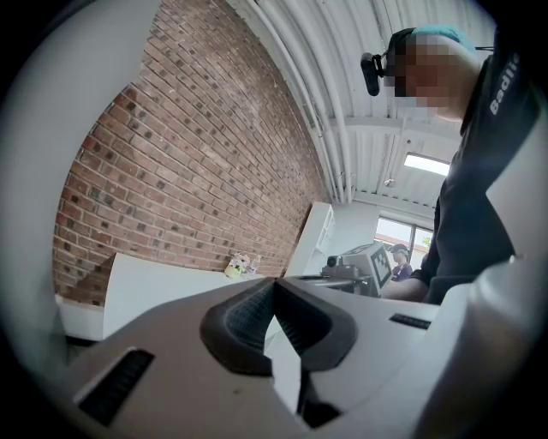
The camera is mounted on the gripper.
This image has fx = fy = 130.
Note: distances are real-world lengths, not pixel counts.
The straight-line distance between the point at (x=307, y=170) and the point at (x=176, y=288) is 1841 millimetres.
The straight-line distance between the point at (x=190, y=211) and the point at (x=329, y=228) is 2010 millimetres.
The straight-line distance between the point at (x=344, y=248) and the point at (x=241, y=171) is 2849 millimetres.
